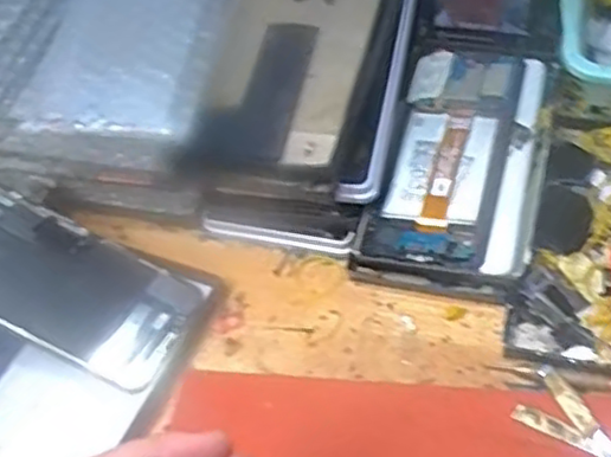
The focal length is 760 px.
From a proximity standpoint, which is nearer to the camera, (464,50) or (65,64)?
(65,64)

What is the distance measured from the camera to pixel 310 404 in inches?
16.60

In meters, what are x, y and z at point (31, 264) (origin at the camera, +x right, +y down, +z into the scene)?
(-0.150, 0.020, 0.464)

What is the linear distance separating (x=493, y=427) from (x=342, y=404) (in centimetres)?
8.3

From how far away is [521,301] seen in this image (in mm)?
424

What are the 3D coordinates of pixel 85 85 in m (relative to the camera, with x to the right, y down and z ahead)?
(-0.113, -0.076, 0.434)

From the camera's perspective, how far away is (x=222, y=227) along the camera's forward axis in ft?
1.61

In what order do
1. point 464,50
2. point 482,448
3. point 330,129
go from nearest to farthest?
point 482,448, point 330,129, point 464,50

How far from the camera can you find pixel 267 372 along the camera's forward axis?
17.50 inches

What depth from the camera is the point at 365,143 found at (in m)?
0.44

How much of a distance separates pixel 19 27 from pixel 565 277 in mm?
344

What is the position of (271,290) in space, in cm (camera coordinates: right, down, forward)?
(-1.8, 3.8, 47.3)

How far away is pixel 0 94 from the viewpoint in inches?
17.94

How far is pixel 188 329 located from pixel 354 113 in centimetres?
15.9

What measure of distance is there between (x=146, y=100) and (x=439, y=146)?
171mm

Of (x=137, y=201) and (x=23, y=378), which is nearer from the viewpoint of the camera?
(x=23, y=378)

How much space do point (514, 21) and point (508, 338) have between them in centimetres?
21.6

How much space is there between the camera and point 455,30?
51.1cm

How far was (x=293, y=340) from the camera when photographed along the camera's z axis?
0.45 meters

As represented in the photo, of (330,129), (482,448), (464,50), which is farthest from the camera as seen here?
(464,50)

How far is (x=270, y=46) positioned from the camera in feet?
1.57

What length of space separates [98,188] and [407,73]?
0.675 ft

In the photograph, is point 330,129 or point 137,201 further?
point 137,201
